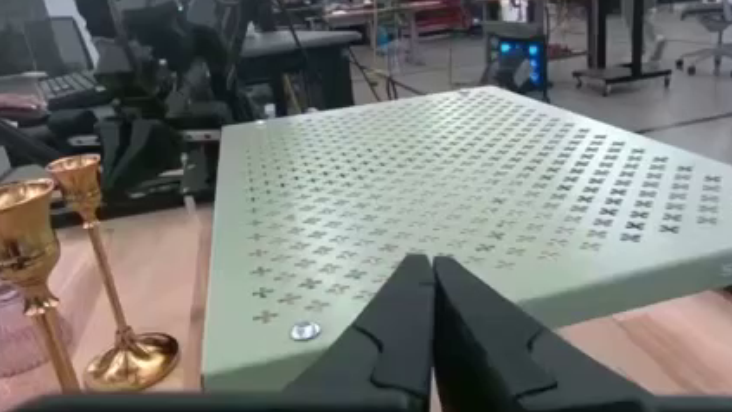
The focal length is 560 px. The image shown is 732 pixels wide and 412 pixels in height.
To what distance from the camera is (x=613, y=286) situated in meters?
0.174

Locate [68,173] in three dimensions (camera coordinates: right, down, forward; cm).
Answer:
(-18.7, -2.0, 35.6)

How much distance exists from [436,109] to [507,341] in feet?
1.205

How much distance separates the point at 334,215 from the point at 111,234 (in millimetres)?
517

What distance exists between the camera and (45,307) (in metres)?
0.293

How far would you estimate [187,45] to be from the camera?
575 millimetres

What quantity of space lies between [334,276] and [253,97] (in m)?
0.548

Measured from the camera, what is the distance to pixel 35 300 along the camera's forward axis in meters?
0.293

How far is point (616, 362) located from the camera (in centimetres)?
36.4

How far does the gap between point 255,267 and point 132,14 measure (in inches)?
17.18

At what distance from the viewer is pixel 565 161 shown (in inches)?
11.09

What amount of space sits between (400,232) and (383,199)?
0.132 feet

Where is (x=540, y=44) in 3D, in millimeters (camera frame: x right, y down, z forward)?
(1367, -1265, 4314)

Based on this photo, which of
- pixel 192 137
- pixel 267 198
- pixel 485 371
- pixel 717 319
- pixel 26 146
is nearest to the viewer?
pixel 485 371

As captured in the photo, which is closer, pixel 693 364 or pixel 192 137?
pixel 693 364

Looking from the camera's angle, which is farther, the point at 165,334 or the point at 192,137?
the point at 192,137

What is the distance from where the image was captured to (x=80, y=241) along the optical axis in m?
0.668

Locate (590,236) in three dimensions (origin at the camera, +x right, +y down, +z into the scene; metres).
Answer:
(0.082, 0.011, 0.203)

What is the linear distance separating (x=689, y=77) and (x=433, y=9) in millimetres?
2384

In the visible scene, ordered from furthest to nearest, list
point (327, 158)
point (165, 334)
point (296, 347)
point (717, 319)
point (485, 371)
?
point (165, 334), point (717, 319), point (327, 158), point (296, 347), point (485, 371)

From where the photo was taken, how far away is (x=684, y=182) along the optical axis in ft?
0.767

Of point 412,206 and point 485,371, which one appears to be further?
point 412,206

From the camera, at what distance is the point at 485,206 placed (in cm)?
24.0
